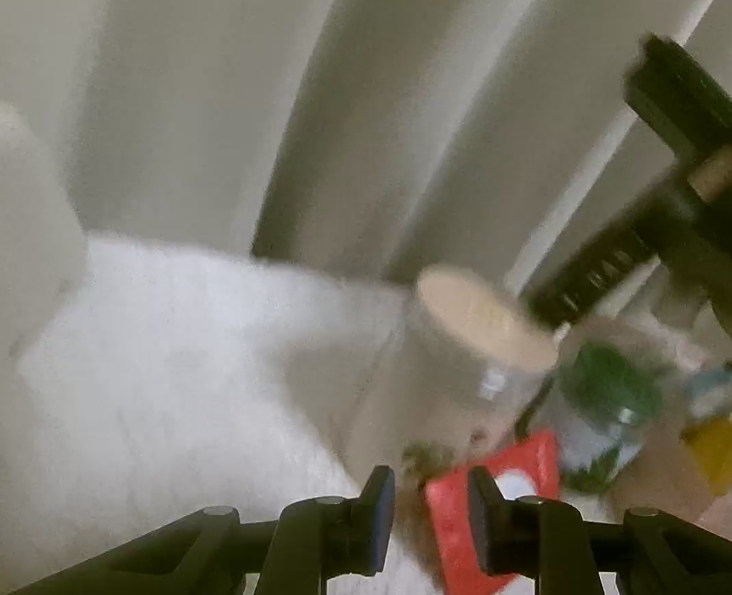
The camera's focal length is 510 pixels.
From where the picture was taken, pixel column 236, row 153 is about 0.338 m away.
Of pixel column 490, row 332 and pixel column 445, row 7, the shallower in depth is pixel column 490, row 332.
Pixel column 330, row 434 appears at a camera distance of 0.282 m.
